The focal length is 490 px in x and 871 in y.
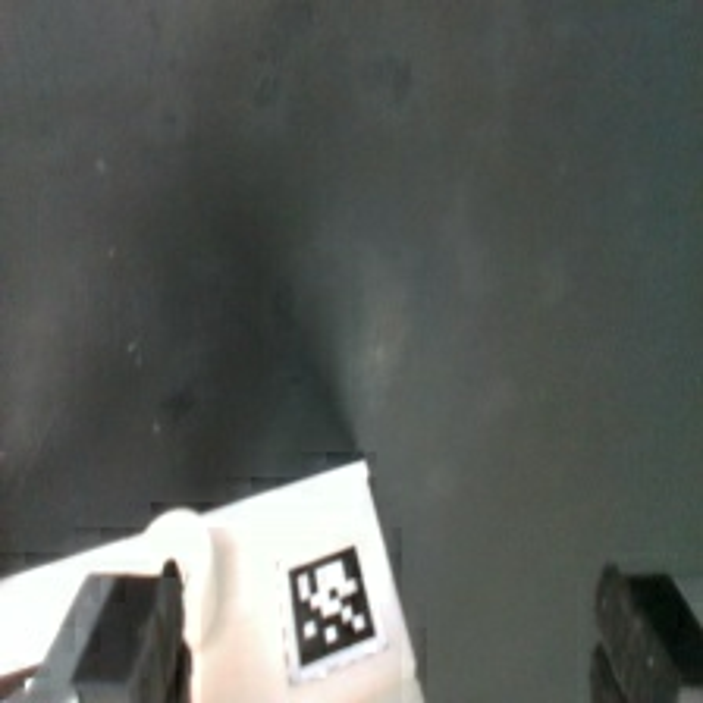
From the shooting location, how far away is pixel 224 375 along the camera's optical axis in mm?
142

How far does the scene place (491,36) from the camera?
137 millimetres

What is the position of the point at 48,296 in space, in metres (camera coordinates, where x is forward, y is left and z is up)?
(0.123, 0.076, 0.007)

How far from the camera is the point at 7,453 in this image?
130 mm

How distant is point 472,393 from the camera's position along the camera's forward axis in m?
0.17

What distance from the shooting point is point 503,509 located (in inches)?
7.45

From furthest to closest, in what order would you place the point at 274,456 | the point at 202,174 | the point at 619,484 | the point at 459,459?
the point at 619,484, the point at 459,459, the point at 274,456, the point at 202,174

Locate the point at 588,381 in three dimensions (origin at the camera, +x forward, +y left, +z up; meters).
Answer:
(0.183, -0.085, -0.007)

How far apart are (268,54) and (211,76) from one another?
0.046 ft

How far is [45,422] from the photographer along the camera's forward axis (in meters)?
0.13

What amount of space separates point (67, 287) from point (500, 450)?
14.0 centimetres

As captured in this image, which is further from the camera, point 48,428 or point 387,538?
point 387,538

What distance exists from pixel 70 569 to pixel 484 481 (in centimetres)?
13.5

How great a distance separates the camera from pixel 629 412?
0.637 feet

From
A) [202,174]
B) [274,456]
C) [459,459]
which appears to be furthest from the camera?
[459,459]

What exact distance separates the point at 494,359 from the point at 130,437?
0.11 meters

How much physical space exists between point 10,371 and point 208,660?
64 millimetres

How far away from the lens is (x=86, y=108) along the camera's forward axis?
0.11 m

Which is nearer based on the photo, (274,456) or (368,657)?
(368,657)

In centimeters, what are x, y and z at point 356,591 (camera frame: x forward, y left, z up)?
(13.7, 0.0, -3.8)

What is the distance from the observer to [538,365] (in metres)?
0.17

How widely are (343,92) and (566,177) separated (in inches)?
2.94

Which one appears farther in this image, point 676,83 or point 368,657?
point 676,83
